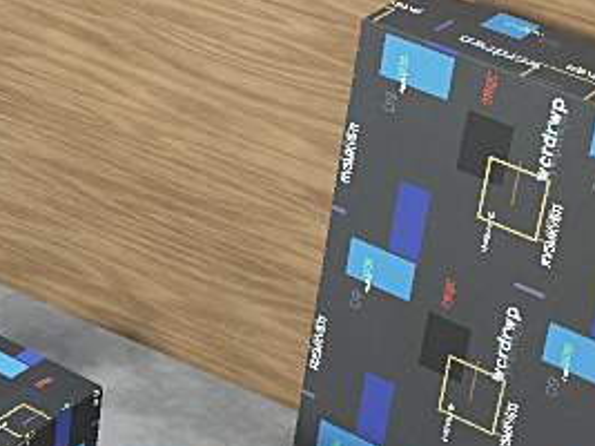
How far are the point at (553,442) and the box at (569,333) from each other?
[A] 5.6 cm
[B] 2.1 cm
[C] 3.4 cm
[D] 1.3 cm
-> [A]
How much is the distance from the point at (261,389) to the point at (591,137)?
[A] 57.8 cm
[B] 99.3 cm
[C] 19.6 cm
[D] 33.6 cm
-> [D]
Report the depth value at the box at (569,333).
[A] 96.4 cm
[B] 65.0 cm
[C] 212.1 cm
[D] 143.0 cm
-> [A]
Not the pixel distance, the real one: how far is the point at (397,268) from the point at (270,333)?
[A] 13.1 cm
[B] 19.7 cm
-> [B]
What's the depth of the point at (270,333) in this frame?
[A] 507.5 cm
[B] 118.6 cm
[C] 245.4 cm
-> [B]
